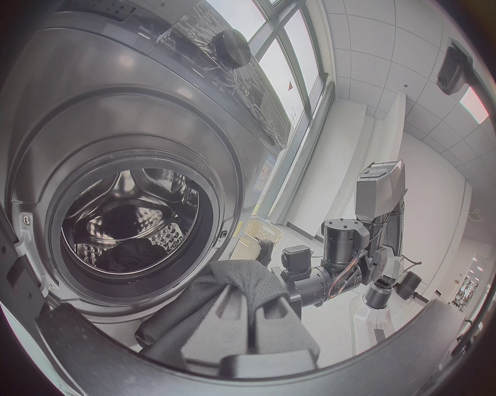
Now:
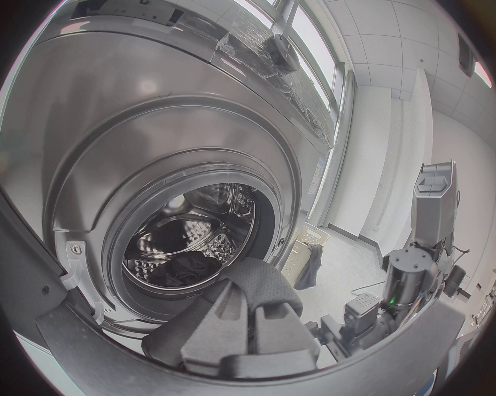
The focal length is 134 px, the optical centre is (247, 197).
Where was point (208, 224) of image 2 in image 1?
[160, 212]
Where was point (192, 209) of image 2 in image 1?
[142, 194]
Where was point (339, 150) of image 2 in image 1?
[305, 154]
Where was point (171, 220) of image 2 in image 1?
[122, 204]
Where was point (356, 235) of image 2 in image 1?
[313, 235]
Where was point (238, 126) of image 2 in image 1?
[172, 116]
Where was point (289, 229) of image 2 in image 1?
[233, 222]
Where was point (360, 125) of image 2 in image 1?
[329, 134]
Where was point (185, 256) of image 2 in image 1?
[132, 242]
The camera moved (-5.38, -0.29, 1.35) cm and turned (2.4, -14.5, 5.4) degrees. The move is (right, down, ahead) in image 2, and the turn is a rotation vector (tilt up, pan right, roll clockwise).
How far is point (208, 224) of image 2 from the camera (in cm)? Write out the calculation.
In image 1: (160, 212)
Lens distortion: too large to triangulate
Depth ≈ 54.4 cm
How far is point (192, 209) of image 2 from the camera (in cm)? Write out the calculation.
In image 1: (142, 194)
Lens distortion: too large to triangulate
Depth ≈ 45.5 cm
